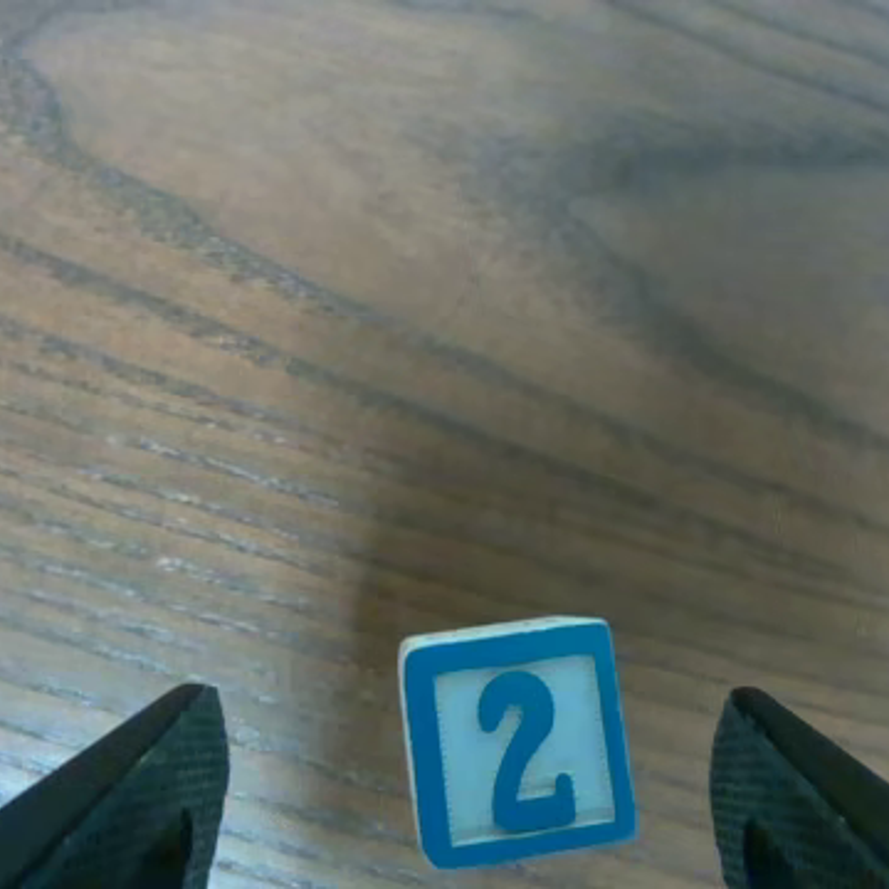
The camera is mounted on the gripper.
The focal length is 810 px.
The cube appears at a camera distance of 108 millimetres.
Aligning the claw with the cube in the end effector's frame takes 8 millimetres right and 10 millimetres down.
